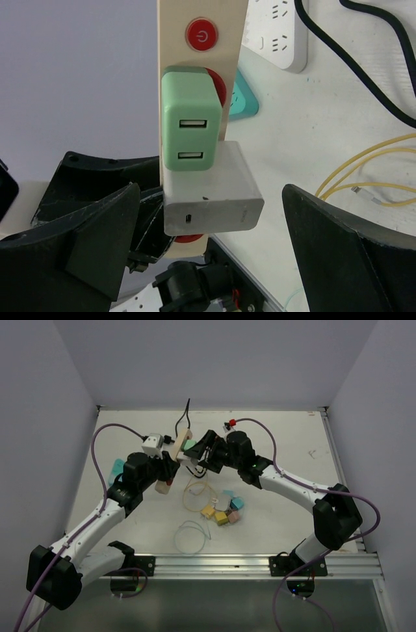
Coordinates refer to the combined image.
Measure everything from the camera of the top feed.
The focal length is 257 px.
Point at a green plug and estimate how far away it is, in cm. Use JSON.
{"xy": [190, 117], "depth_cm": 11.2}
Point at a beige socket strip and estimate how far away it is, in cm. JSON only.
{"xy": [173, 39], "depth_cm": 12.9}
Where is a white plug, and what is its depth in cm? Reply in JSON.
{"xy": [211, 195], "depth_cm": 13.5}
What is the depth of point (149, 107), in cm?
63.8
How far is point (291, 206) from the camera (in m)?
0.134
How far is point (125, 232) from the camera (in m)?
0.125
